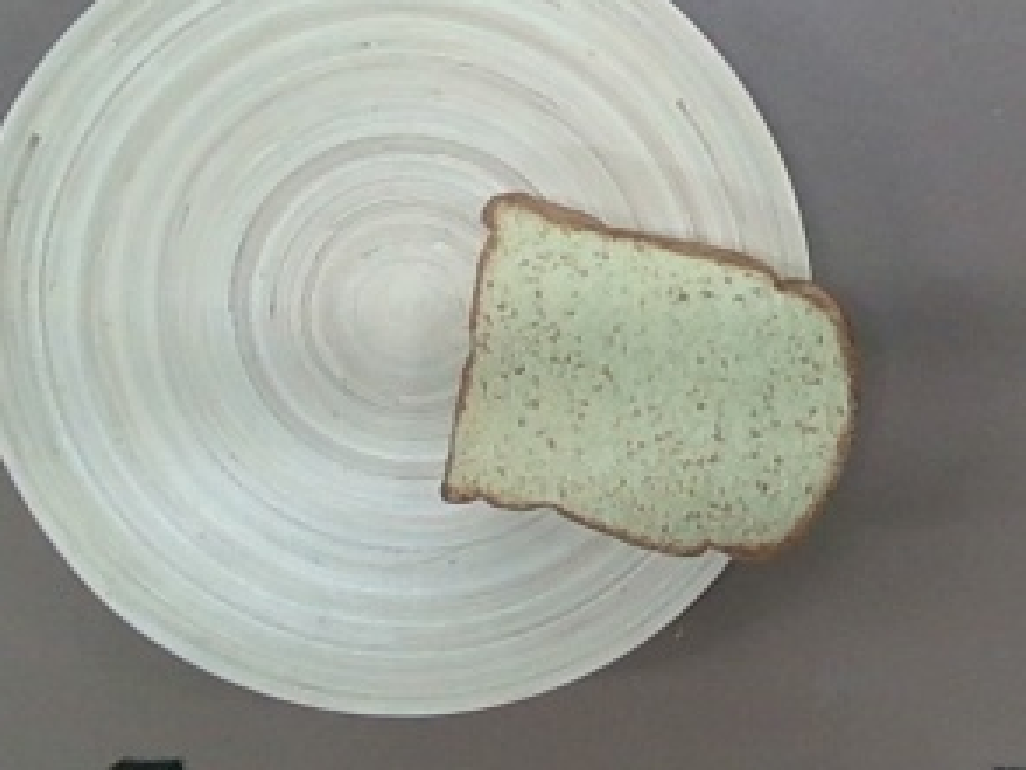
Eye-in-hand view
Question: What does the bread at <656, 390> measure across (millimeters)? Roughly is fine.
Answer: Edge to edge, the bread at <656, 390> spans 140 mm.

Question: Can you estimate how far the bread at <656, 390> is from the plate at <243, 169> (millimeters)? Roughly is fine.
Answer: In the real scene, the plate at <243, 169> and the bread at <656, 390> are separated by 170 mm, point to point.

